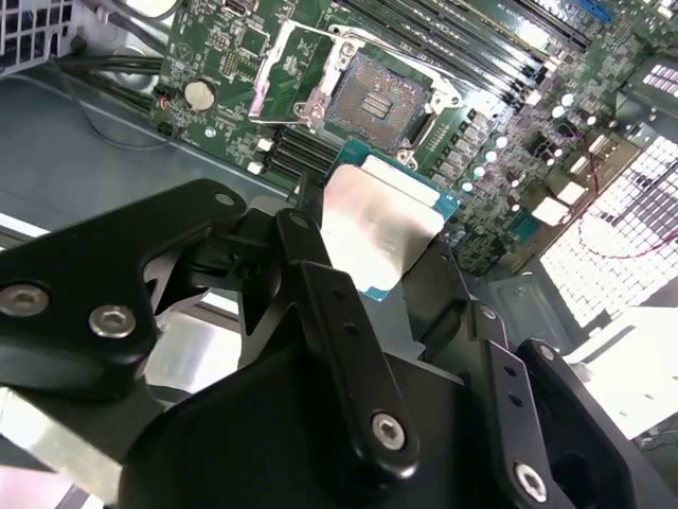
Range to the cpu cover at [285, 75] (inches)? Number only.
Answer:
11.3
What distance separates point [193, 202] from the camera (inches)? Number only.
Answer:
3.9
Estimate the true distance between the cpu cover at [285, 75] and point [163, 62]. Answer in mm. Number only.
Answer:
84
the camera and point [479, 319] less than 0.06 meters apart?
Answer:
Nope
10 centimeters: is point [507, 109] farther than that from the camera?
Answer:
Yep
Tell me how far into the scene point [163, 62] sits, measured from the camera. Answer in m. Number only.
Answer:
0.284
